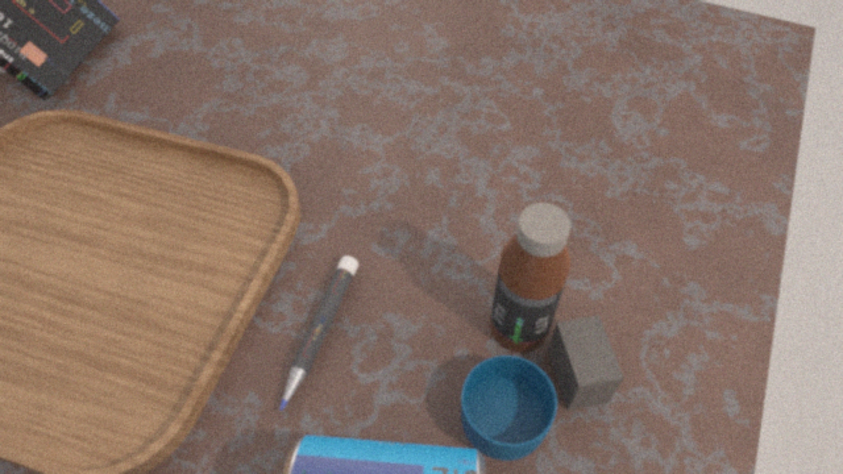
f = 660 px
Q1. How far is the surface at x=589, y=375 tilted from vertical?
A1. 89°

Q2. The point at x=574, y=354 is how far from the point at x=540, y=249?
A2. 9.0 centimetres

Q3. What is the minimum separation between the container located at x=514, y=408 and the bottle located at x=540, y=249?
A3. 2.0 centimetres

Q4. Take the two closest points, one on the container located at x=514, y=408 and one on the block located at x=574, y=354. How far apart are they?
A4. 1.4 centimetres

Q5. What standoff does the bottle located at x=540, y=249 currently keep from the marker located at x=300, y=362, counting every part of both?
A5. 10.9 centimetres

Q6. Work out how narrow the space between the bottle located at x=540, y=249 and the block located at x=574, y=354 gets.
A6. 0.5 centimetres

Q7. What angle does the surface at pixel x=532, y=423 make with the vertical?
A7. 90°

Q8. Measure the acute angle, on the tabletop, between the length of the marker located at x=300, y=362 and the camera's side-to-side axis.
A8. 72°

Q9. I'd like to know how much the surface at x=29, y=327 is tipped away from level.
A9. 0°

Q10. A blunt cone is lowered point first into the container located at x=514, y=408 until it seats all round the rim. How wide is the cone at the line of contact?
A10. 5.8 centimetres

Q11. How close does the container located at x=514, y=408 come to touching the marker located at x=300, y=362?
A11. 10.7 centimetres

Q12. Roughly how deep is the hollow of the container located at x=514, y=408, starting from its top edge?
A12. 3.1 centimetres

